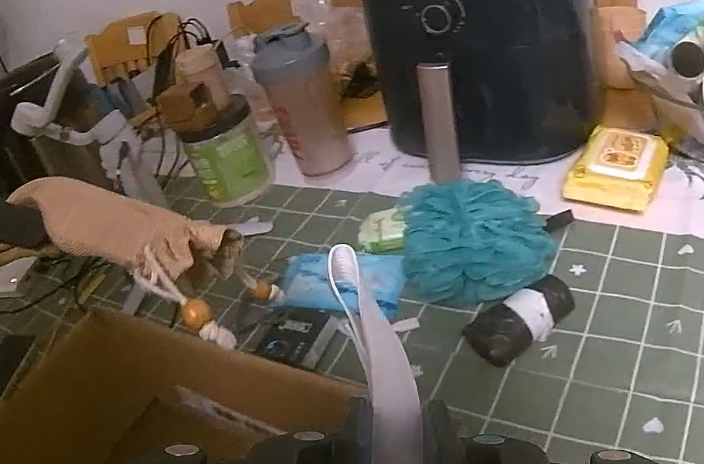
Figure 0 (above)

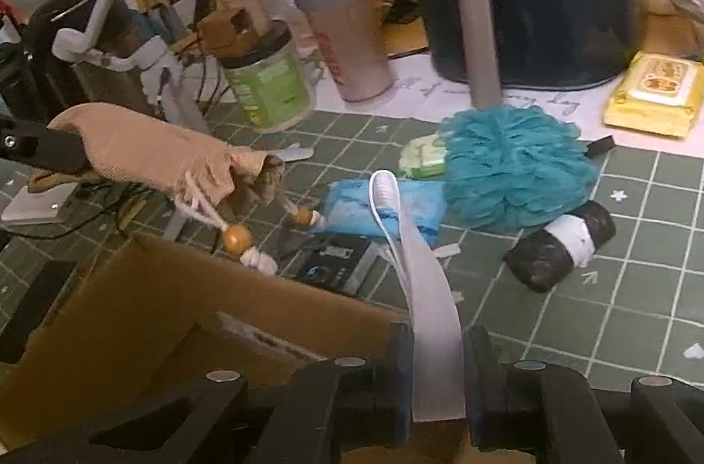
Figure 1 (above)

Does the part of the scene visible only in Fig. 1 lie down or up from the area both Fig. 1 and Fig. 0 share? down
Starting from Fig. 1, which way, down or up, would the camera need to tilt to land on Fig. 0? up
